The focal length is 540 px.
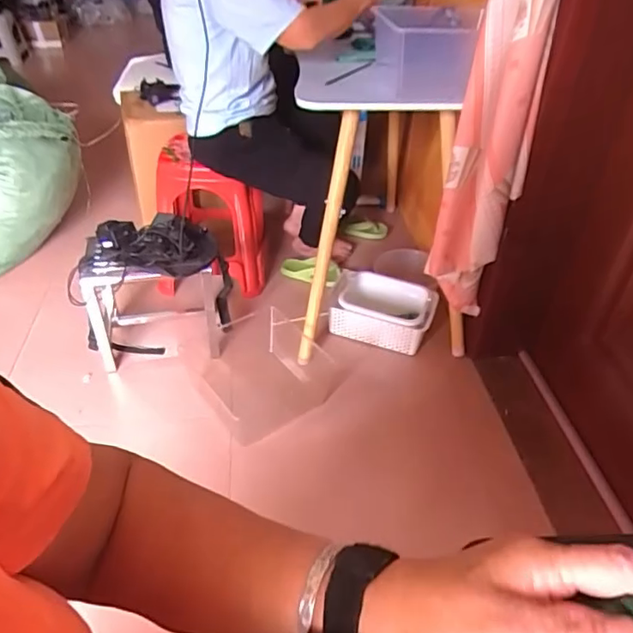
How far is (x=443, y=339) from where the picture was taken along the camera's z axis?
1.716 m

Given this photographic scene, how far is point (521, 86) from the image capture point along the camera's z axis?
106.6 cm

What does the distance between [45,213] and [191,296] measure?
52.6 cm

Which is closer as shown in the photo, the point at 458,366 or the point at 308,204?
the point at 458,366

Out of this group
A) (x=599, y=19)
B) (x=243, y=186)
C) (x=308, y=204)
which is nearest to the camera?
(x=599, y=19)

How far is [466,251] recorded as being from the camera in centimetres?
131.2

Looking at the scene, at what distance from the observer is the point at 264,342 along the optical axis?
5.141 ft

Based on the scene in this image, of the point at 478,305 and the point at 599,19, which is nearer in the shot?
the point at 599,19

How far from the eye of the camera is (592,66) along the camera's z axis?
3.578 feet

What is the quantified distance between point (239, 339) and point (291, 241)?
50.8 cm

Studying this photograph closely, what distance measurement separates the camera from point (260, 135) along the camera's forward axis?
1440 mm

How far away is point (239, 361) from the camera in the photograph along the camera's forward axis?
61.83 inches

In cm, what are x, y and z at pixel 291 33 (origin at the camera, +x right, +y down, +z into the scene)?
(-6.1, -68.6, 130.1)

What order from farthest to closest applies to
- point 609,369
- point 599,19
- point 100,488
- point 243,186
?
point 243,186 → point 609,369 → point 599,19 → point 100,488

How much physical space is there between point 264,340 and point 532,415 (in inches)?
30.31

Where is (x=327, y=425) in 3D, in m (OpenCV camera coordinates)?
(0.029, 0.293, 1.440)

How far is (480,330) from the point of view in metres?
1.522

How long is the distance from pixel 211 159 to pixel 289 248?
1.721 ft

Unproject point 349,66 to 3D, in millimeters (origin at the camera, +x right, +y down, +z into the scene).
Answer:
(88, -669, 1439)

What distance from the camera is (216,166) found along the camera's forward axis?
1.489m

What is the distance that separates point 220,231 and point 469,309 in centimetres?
93.4

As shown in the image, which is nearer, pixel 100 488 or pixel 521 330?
pixel 100 488

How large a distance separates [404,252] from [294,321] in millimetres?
476
